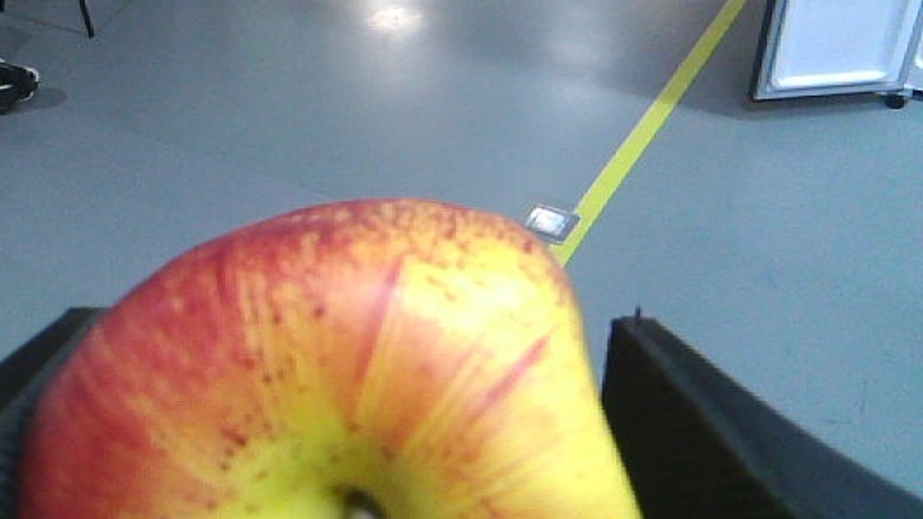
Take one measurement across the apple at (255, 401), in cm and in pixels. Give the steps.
True size ≈ 5.9 cm
Opposite edges: (40, 401), (597, 401)
Apparent size = 597 − 40 = 557 px
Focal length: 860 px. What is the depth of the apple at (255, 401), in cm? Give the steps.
Depth = focal length × true size ÷ apparent size = 860 × 5.9 ÷ 557 = 9.1 cm
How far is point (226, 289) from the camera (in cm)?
9.1
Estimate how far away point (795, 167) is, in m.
2.064
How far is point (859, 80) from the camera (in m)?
2.203
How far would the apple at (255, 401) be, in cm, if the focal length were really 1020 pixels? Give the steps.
Depth = focal length × true size ÷ apparent size = 1020 × 5.9 ÷ 557 = 10.8 cm
